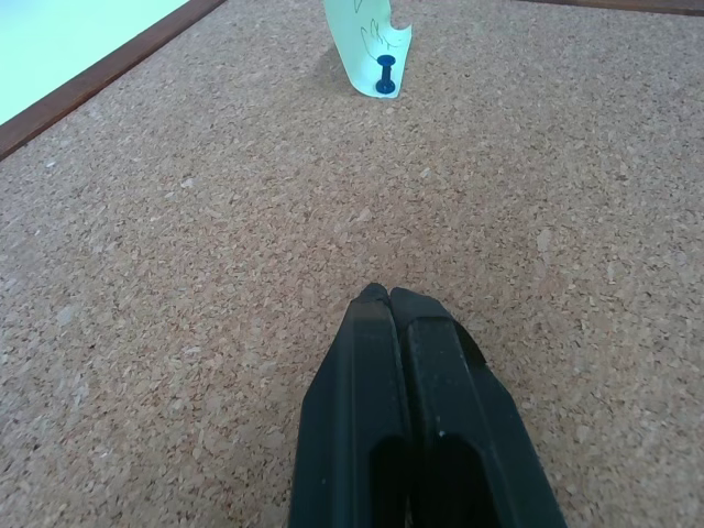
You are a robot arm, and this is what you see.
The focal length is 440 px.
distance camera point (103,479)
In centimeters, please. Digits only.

8.8

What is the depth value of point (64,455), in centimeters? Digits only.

9.2

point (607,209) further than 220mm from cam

no

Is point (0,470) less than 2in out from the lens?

no

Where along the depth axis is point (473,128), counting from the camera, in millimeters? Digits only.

144

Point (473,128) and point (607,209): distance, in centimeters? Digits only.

5.0

